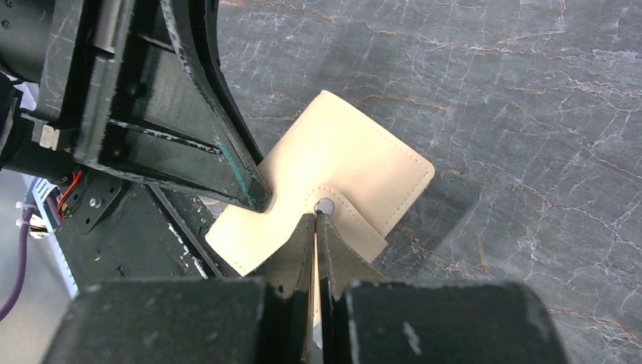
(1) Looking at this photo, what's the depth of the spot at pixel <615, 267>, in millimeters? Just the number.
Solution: 161
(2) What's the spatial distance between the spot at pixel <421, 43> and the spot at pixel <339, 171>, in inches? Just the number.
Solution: 5.5
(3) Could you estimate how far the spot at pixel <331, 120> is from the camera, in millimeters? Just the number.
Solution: 164
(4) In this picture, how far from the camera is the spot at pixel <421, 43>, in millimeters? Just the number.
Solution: 238
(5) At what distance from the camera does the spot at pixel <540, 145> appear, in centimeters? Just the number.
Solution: 18.9
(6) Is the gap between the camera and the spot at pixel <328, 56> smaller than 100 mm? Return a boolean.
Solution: false
